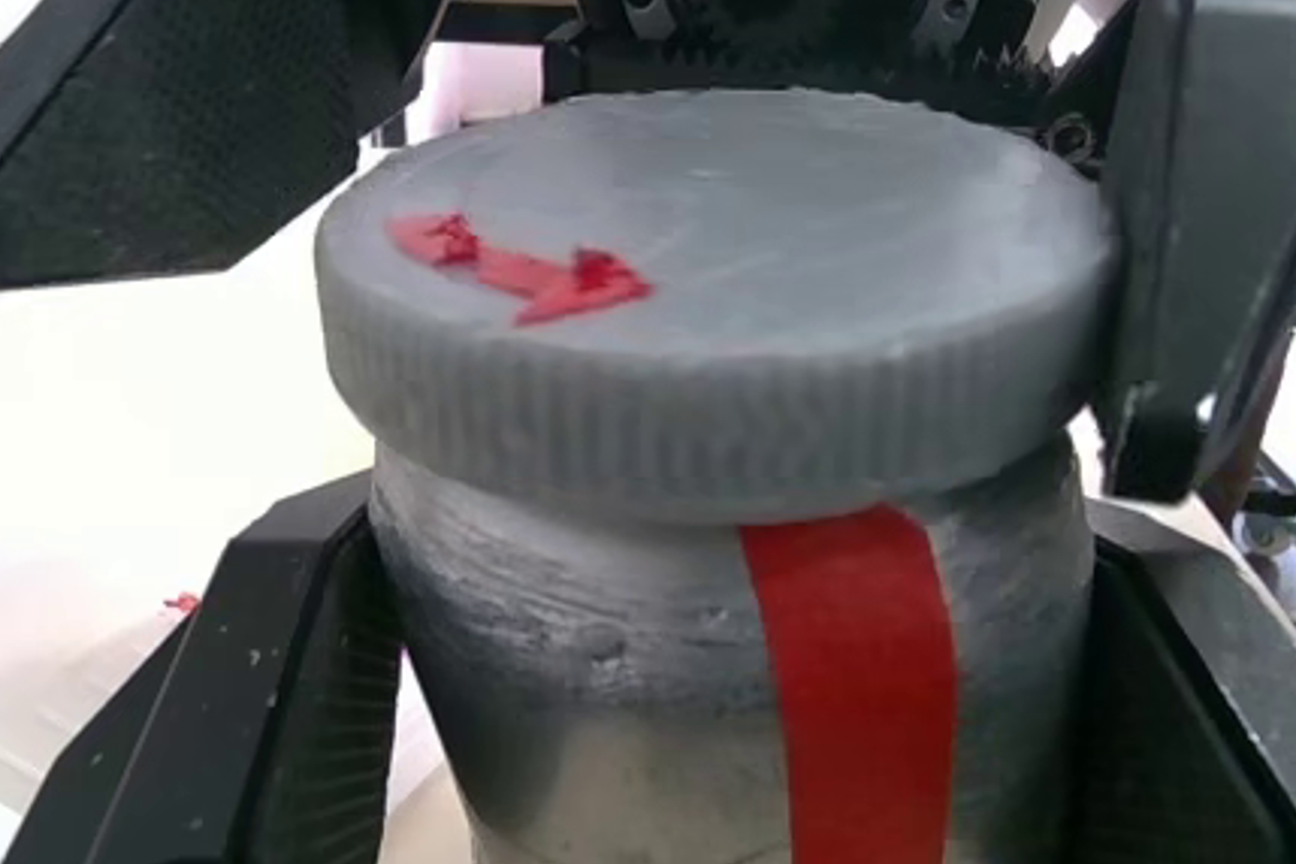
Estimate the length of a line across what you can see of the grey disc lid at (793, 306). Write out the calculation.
Real span ≈ 4.4 cm
Edges: (321, 306), (1107, 306)
Span in the image = 1107 - 321 = 786 px
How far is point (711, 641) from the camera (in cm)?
6.4
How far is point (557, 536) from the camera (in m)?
0.066
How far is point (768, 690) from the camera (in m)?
0.065
